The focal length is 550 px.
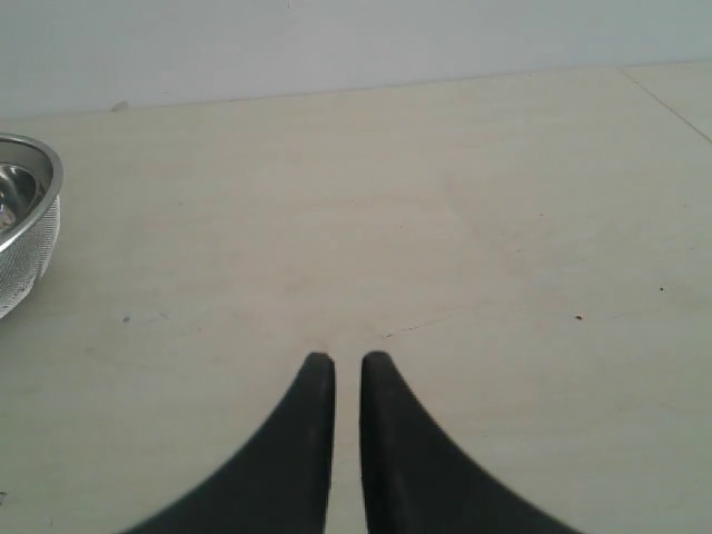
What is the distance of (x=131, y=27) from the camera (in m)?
0.599

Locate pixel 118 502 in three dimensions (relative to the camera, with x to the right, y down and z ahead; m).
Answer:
(-0.111, 0.122, 0.261)

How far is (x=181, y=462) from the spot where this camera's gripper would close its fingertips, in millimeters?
193

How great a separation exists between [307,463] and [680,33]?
2.431 feet

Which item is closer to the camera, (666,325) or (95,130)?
(666,325)

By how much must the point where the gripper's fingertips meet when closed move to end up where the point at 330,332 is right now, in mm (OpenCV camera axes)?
(-14, 23, 220)

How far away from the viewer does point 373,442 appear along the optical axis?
3.60 inches

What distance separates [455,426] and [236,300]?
16.7 cm

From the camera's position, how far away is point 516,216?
42.7 centimetres

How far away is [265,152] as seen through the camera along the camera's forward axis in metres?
0.539

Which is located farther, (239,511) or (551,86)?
(551,86)

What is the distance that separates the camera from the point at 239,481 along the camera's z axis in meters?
0.070

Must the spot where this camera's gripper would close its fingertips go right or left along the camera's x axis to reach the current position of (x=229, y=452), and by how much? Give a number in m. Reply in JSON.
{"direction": "left", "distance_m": 0.062}

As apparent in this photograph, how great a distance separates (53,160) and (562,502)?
0.388 m

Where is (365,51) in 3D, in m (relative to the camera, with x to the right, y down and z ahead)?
(0.012, -0.219, 0.629)

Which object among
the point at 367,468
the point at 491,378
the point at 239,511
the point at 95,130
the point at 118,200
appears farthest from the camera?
the point at 95,130

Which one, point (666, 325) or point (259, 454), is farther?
point (666, 325)

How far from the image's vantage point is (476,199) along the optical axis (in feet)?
1.476

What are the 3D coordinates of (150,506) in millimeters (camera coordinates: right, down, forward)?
(-95, 123, 258)

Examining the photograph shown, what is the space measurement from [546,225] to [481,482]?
37.0 centimetres

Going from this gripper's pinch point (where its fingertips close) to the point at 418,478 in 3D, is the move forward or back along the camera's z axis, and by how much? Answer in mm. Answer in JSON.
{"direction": "back", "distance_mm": 49}

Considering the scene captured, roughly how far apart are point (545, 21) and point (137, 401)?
574mm

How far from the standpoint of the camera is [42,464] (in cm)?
27.9

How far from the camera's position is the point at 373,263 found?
0.393 metres

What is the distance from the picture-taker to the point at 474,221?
1.397 ft

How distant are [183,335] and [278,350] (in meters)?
0.064

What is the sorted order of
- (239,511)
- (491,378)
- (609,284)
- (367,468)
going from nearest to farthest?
1. (239,511)
2. (367,468)
3. (491,378)
4. (609,284)
